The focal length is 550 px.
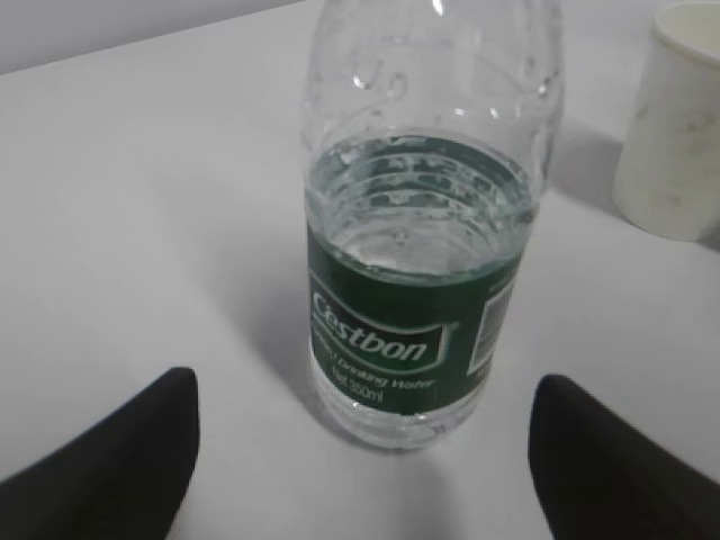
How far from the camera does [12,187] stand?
278 mm

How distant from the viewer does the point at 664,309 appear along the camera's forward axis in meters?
0.225

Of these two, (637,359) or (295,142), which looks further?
(295,142)

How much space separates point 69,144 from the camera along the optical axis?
1.013ft

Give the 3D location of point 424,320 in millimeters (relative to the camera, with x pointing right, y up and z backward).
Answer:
(15, -15, -125)

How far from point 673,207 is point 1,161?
0.334 m

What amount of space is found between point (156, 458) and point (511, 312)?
15.8cm

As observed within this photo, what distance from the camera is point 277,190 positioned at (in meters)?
0.282

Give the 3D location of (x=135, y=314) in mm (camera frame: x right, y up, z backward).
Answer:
(-88, -24, -217)

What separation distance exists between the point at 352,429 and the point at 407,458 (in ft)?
0.072

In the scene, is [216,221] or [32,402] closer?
[32,402]

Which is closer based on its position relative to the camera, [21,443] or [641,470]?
[641,470]

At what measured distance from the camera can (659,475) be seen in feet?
0.265

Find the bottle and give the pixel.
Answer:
(422, 215)

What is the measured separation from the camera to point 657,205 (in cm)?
25.3

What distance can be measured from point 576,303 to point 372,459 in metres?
0.109

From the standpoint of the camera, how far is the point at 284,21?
458 mm

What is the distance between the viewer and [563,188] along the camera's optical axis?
0.288 metres
